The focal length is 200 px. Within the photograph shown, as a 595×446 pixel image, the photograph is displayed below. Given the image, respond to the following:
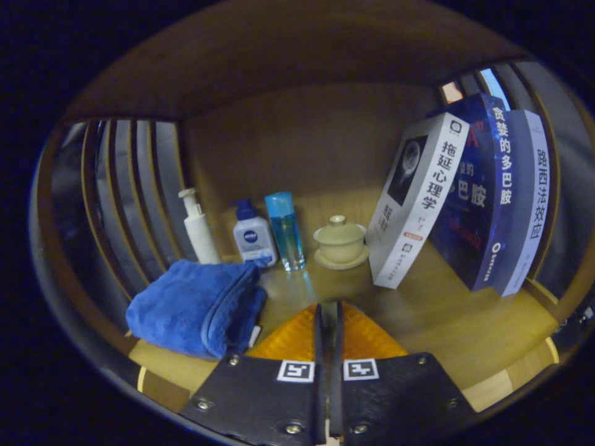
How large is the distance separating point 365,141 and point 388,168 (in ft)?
0.230

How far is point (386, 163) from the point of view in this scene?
32.4cm

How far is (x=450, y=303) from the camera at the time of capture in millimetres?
167

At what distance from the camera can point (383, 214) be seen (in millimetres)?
296

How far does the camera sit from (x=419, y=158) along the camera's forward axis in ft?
0.658

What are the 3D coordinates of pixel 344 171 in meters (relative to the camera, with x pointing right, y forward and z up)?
(0.081, 0.340, 0.105)

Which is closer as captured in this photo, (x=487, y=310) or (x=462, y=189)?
(x=487, y=310)

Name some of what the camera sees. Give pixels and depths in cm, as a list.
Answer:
- blue towel (198,308): 17.0 cm
- lidded cup (339,243): 26.3 cm

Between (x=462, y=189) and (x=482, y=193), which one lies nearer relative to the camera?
(x=482, y=193)

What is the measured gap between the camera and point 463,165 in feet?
0.582

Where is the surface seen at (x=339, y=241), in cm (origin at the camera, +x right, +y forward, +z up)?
(5.5, 26.6, -2.8)

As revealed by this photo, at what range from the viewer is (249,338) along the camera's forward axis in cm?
18.1

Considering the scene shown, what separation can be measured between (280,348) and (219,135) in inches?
15.75

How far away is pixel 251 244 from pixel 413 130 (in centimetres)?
33.3

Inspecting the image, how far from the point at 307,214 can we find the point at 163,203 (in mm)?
271

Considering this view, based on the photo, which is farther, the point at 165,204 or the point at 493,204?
the point at 165,204

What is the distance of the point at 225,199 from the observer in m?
0.388

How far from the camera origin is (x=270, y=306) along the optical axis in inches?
9.66
